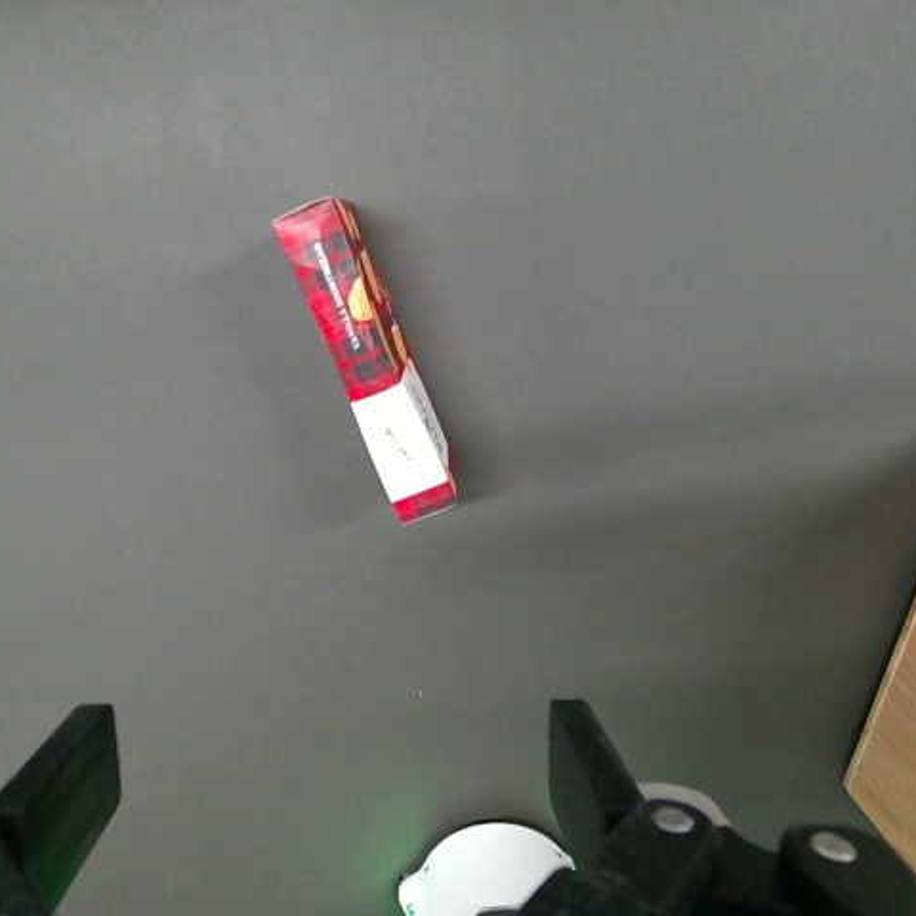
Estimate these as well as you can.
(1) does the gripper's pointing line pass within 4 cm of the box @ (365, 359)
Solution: No.
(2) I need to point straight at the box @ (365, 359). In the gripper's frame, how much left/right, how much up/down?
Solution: 0.004 m right; 0.069 m up.
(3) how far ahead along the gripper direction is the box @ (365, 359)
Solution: 0.321 m.
